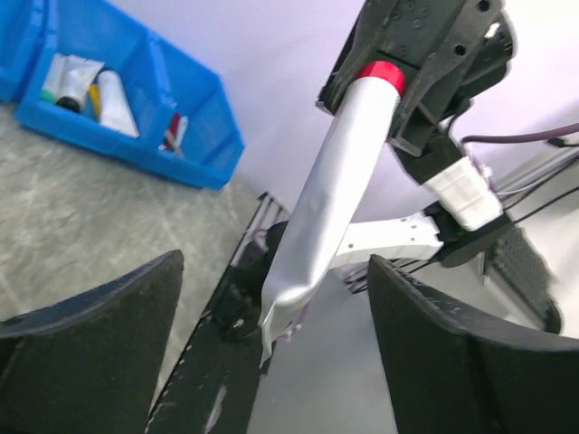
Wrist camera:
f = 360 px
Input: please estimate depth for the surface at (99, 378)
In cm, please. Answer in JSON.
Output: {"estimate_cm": 8.5}
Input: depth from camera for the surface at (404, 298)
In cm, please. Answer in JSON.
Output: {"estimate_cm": 10.1}
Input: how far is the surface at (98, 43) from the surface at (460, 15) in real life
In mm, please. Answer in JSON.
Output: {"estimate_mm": 574}
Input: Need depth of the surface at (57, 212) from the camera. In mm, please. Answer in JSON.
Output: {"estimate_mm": 404}
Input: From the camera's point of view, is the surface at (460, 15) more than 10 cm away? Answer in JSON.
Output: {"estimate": true}
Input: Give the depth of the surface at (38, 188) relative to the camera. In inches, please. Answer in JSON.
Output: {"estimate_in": 15.9}
